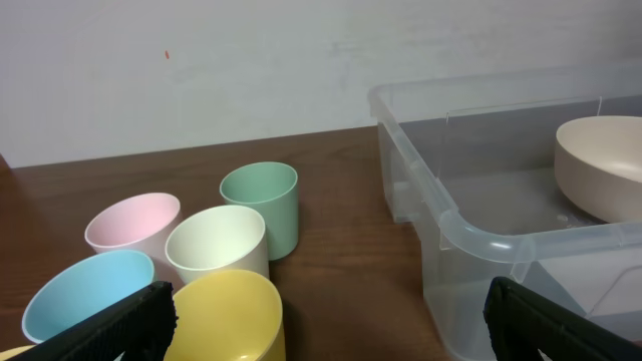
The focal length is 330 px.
Which vertical image direction gets the gripper lined up with the yellow cup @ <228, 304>?
1: up 2: down
-> 2
Tell me: which way should the gripper move sideways to line up with the yellow cup, left or right?
1: right 2: left
-> 2
is the bowl @ <598, 146> down or up from the yellow cup in the photo? pick one
1: up 2: down
-> 1
